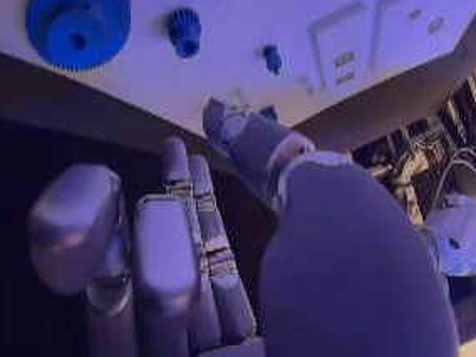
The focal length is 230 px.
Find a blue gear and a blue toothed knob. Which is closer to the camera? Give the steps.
Blue gear: pixel (77, 31), depth ≈ 7.7 cm
Blue toothed knob: pixel (183, 27), depth ≈ 11.8 cm
Compare the depths: 7.7 < 11.8
Closer to the camera: blue gear
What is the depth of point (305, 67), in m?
0.220
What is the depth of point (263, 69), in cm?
20.3
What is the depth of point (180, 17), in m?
0.117
